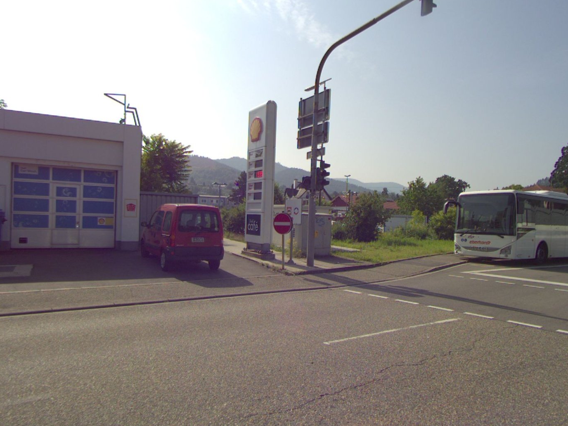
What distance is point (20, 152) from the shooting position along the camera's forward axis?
12742mm

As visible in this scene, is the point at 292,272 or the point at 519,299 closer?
the point at 519,299

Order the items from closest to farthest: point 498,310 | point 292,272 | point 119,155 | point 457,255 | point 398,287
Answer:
point 498,310 < point 398,287 < point 292,272 < point 119,155 < point 457,255

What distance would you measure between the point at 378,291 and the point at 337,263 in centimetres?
367

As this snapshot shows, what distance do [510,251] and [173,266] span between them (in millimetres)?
13371

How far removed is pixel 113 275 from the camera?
9.66m

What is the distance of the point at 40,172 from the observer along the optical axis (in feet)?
44.1

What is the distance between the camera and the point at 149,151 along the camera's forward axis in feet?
70.1

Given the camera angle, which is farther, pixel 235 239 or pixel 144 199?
pixel 235 239

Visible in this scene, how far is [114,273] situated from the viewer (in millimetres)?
9912

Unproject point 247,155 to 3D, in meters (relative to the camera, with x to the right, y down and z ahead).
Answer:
(-1.32, -1.98, 14.58)

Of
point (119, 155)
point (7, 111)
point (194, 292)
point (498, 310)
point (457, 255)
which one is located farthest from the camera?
point (457, 255)

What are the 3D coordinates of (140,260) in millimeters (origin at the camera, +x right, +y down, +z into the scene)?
(-4344, 1387, 12050)

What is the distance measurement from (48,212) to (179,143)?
9563 mm

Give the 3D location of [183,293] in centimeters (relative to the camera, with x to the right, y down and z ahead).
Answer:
(-209, 162, 832)

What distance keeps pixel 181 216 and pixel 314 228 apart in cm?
593

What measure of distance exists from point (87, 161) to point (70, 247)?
300 centimetres

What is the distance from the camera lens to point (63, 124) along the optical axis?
13.2 metres

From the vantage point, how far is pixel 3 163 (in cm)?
1259

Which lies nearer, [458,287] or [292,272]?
[458,287]

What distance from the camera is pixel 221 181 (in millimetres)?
38438

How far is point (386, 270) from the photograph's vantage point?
12.7 m

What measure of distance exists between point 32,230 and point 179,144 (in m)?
10.1
